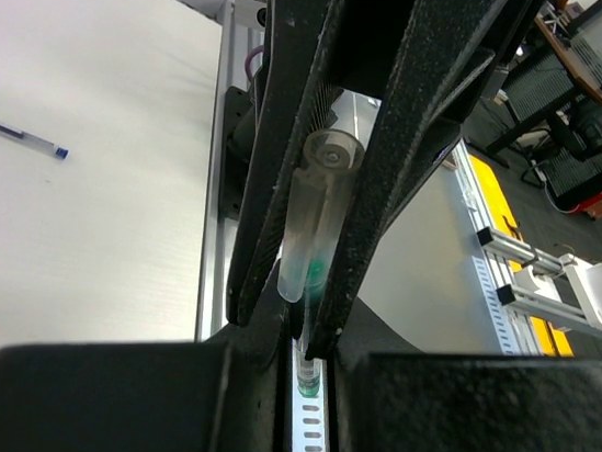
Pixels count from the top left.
Q1. From the camera, how far is the dark blue pen at (x=12, y=134)?
a) 215 mm
b) 359 mm
A1. b

Q2. Find the real distance, not the image one, between the whitish pen at (x=311, y=223) and the dark blue pen at (x=12, y=134).
a) 376 mm
b) 178 mm
A2. a

Q3. What is the distance between the camera and the whitish pen at (x=311, y=223)?
a) 82 mm
b) 161 mm
c) 316 mm
d) 42 mm
A3. a

Q4. What depth does the camera see the spot at (x=71, y=332) at?
a) 160 mm
b) 81 mm
c) 315 mm
A4. c

Q5. Need the farther of the spot at (x=34, y=296) and the spot at (x=564, y=125) from the camera.
a) the spot at (x=564, y=125)
b) the spot at (x=34, y=296)
A5. a

Q6. Identify the one closer to the camera: the spot at (x=65, y=54) or the spot at (x=162, y=289).
a) the spot at (x=162, y=289)
b) the spot at (x=65, y=54)
A6. a

